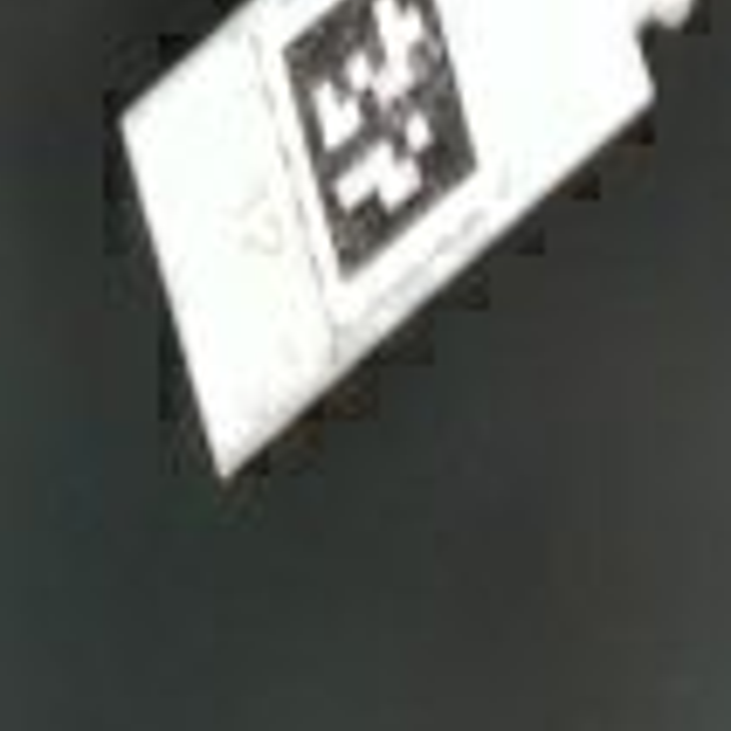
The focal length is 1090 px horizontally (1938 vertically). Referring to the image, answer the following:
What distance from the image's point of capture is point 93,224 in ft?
0.56

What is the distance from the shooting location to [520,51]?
0.482 feet

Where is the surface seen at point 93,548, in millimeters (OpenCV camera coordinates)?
(-43, 16, 170)

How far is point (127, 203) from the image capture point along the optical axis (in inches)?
6.71

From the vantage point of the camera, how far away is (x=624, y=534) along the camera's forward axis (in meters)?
0.18

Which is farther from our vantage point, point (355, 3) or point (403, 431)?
point (403, 431)

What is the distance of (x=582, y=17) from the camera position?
147mm

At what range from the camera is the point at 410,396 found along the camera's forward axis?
0.577 ft

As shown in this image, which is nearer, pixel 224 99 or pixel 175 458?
pixel 224 99

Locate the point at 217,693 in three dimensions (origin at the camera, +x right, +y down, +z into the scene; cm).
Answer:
(-2.4, 3.0, 17.3)

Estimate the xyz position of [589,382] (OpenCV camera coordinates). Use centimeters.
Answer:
(3.5, 0.2, 17.9)

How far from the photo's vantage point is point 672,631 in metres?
0.18

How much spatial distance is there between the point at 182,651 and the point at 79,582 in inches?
0.70

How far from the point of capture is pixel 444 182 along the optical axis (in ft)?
0.48

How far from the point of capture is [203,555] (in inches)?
6.78

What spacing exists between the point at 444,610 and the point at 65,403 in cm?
6.4

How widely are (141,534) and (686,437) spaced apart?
87 millimetres

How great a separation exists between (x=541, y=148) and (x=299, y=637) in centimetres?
5.9

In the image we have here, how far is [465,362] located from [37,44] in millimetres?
74

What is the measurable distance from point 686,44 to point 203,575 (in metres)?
0.09

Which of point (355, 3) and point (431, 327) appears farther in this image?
point (431, 327)
